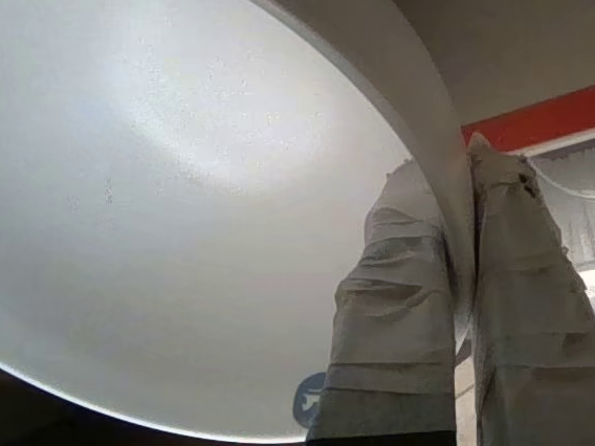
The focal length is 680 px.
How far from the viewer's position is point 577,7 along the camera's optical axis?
15.2cm

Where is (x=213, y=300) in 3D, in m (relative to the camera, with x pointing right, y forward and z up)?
(-0.019, 0.164, -0.018)

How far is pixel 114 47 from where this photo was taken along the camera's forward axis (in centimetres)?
15.4

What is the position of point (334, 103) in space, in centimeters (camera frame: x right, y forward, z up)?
(0.9, 15.7, 2.8)

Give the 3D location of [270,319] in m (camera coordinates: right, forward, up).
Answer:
(-0.006, 0.160, -0.022)

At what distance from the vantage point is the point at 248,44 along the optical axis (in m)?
0.154

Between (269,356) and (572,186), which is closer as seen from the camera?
(269,356)

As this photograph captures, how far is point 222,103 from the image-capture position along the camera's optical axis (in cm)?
16.3

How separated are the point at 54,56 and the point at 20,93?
0.036 feet

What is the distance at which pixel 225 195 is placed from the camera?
17.0cm

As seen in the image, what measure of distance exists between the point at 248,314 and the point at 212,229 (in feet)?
0.074

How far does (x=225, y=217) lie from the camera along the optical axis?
0.554ft

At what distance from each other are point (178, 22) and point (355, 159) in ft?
0.161

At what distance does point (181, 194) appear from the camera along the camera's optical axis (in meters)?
0.169

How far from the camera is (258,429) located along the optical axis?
0.147m

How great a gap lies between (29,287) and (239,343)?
48 mm

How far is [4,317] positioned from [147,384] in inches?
1.32

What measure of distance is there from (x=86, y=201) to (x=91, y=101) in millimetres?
23

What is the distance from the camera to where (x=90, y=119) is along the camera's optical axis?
6.36 inches
